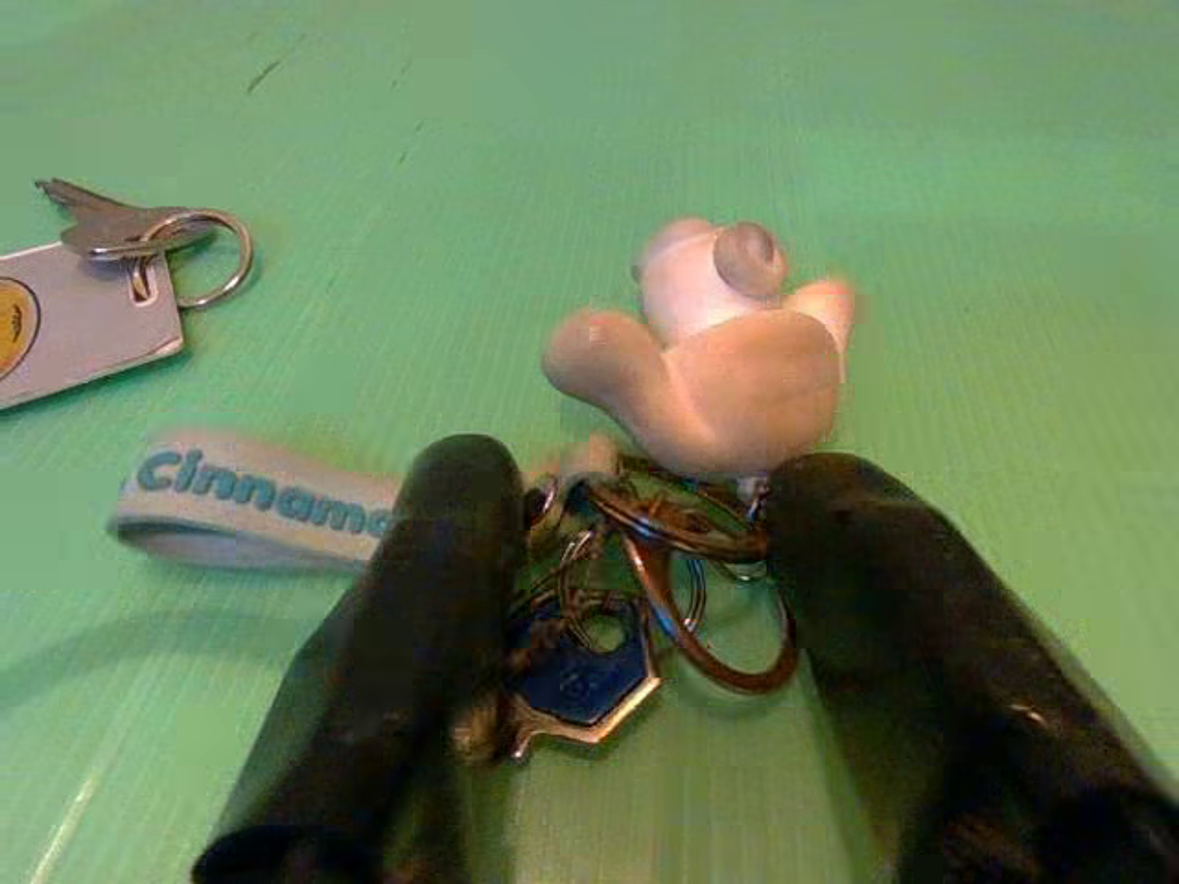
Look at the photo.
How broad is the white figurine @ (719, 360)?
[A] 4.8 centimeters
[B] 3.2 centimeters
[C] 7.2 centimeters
[B] 3.2 centimeters
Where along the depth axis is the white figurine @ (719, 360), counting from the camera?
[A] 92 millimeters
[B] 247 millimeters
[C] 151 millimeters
[A] 92 millimeters
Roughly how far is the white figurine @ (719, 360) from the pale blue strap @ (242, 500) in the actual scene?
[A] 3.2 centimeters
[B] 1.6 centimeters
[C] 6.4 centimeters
[C] 6.4 centimeters
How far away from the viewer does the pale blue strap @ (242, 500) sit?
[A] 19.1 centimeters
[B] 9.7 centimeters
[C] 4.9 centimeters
[B] 9.7 centimeters
